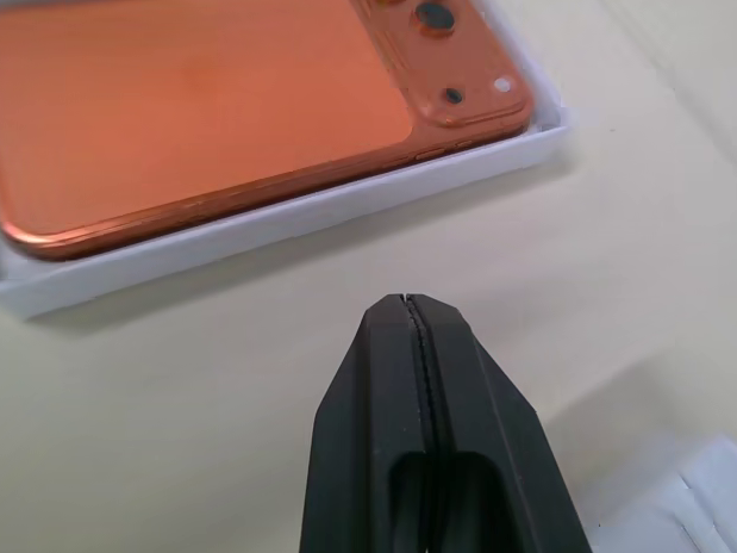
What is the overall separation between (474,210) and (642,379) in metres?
0.07

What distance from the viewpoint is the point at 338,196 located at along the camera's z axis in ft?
0.44

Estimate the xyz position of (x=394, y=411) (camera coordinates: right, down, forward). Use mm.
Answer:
(3, 18, 61)

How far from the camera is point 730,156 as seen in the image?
7.64 inches

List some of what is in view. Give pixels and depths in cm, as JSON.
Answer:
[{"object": "box wall", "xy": [286, 219], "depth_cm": 13.1}]

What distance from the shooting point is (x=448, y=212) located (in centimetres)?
15.0

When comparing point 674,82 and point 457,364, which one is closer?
point 457,364

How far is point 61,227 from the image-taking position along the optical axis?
0.370 feet

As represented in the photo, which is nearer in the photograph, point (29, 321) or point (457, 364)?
point (457, 364)

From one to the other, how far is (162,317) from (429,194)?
8.7cm

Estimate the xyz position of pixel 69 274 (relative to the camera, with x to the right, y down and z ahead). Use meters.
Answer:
(-0.073, 0.000, 0.112)

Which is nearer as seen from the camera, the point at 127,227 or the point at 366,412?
the point at 366,412

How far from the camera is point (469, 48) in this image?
16.2 cm

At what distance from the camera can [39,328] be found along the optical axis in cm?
11.6

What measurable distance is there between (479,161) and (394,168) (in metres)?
0.03

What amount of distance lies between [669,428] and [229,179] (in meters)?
0.14

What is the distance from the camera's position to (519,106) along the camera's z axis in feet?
0.52

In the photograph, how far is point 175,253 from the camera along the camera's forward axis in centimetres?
12.2
